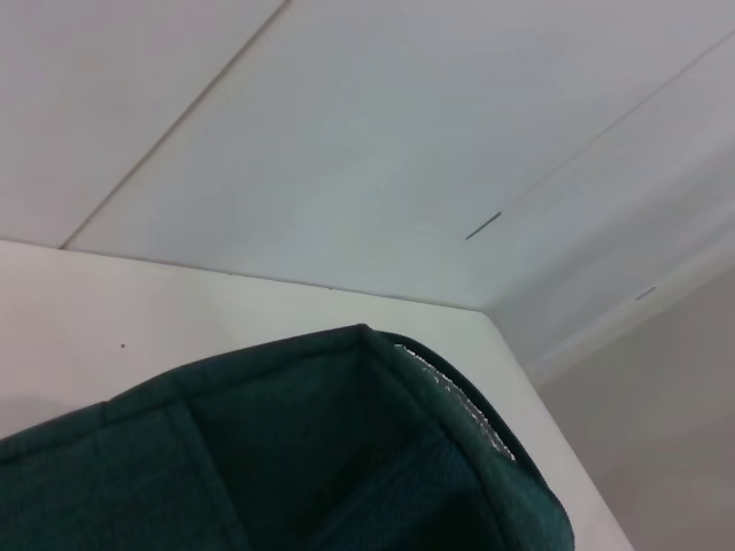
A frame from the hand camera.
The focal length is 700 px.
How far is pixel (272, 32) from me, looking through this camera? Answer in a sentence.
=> In camera coordinates, pixel (272, 32) has a depth of 34.7 centimetres.
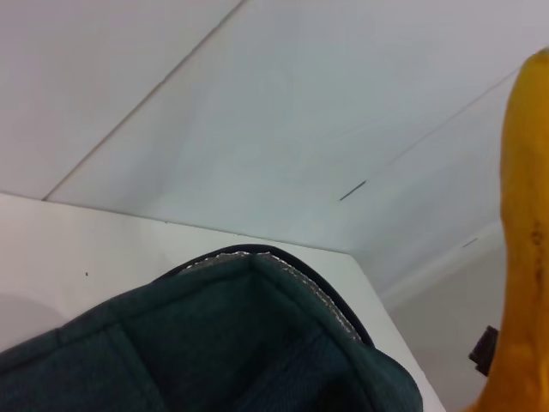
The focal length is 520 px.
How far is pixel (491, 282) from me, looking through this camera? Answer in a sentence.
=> In camera coordinates, pixel (491, 282) has a depth of 142.7 centimetres.
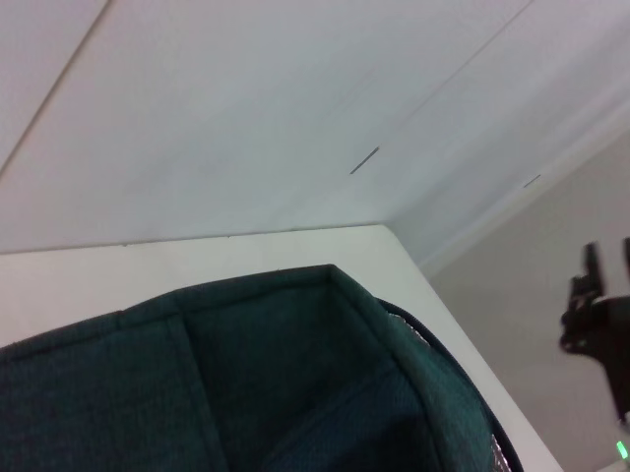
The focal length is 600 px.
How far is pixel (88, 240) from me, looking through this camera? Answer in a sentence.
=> In camera coordinates, pixel (88, 240) has a depth of 46.1 centimetres.
